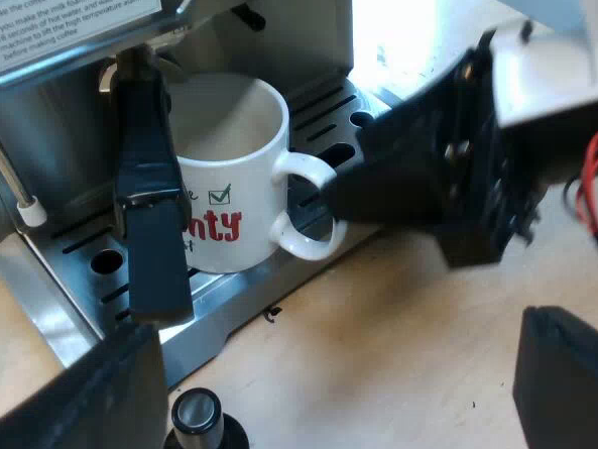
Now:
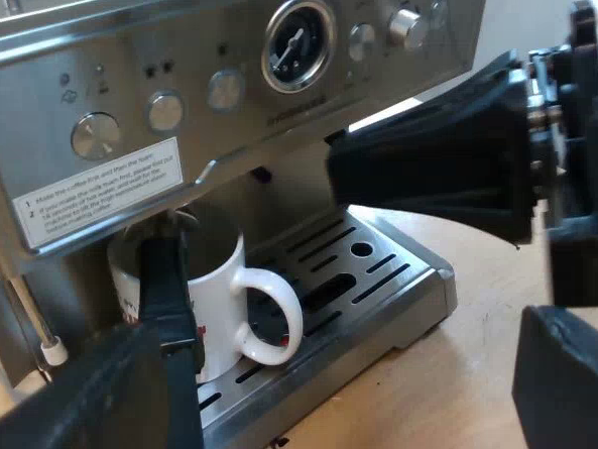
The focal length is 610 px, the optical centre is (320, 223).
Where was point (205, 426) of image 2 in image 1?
[195, 292]
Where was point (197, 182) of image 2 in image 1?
[178, 11]
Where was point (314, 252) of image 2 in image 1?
[311, 121]
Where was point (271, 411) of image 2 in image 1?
[264, 279]
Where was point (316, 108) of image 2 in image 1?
out of view
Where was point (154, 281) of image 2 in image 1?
[134, 125]
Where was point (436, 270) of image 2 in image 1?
hidden
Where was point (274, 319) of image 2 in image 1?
hidden
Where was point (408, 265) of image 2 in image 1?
hidden
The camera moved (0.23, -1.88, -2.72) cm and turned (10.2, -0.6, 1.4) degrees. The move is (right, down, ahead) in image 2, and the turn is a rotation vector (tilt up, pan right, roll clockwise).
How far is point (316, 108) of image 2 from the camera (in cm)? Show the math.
Match in image 1: out of view, so can't triangulate
Estimated depth ≈ 31.3 cm
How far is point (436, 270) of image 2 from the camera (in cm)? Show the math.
Match in image 1: hidden, so can't triangulate
Estimated depth ≈ 49.8 cm
